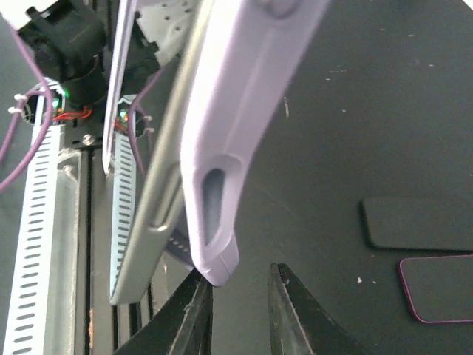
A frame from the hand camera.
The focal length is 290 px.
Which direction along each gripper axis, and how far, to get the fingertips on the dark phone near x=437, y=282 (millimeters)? Move the gripper 234 mm to the right, 185 mm down and 181 mm forward.
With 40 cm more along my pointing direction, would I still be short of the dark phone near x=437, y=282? No
